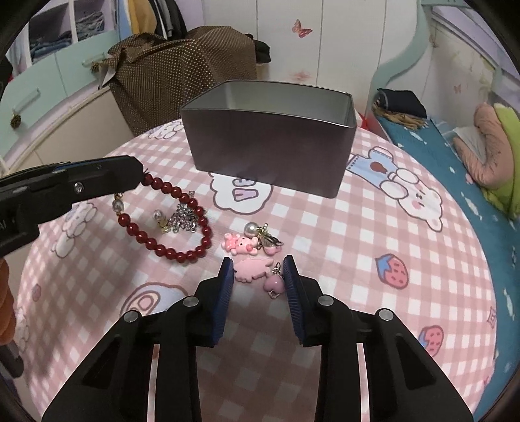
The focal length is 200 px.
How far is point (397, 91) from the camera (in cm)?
85.0
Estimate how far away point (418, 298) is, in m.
0.103
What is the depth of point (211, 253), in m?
0.139
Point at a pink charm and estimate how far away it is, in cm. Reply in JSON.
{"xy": [248, 270], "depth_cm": 12.7}
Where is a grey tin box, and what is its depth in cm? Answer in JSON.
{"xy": [280, 134], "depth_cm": 13.7}
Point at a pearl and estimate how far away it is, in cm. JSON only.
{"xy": [252, 227], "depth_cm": 14.5}
